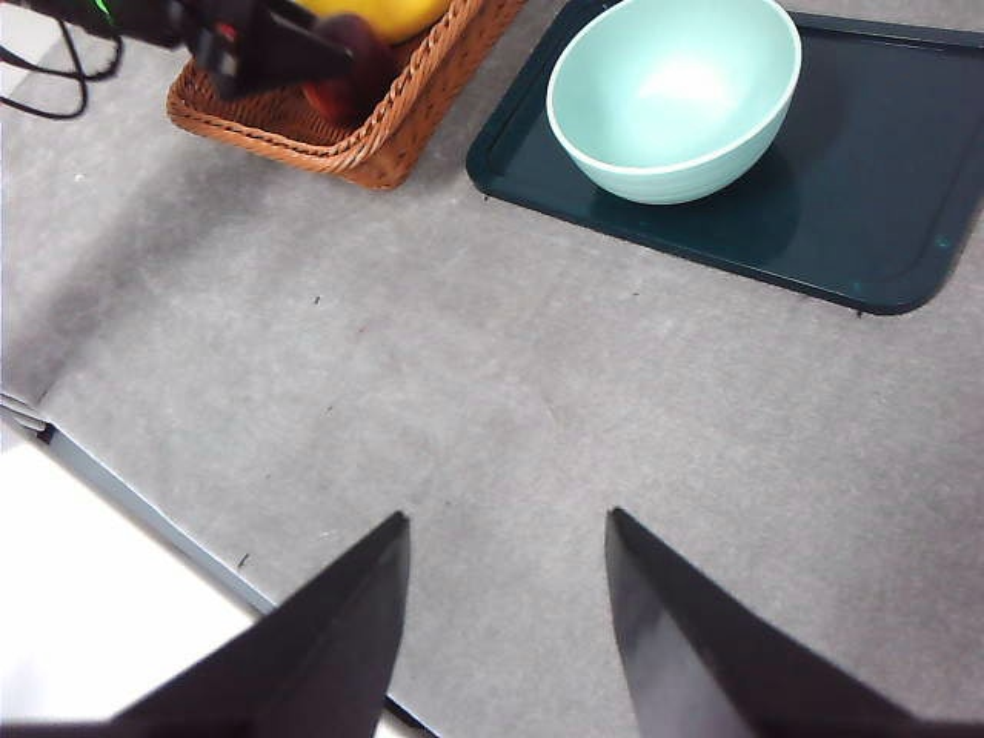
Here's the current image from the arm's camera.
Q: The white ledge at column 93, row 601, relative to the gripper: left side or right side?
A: Left.
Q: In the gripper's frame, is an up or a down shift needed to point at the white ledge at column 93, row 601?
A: Down.
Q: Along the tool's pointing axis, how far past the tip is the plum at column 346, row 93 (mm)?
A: 355 mm.
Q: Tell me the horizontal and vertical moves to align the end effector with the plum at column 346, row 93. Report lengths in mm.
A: Left 97 mm, then up 75 mm.
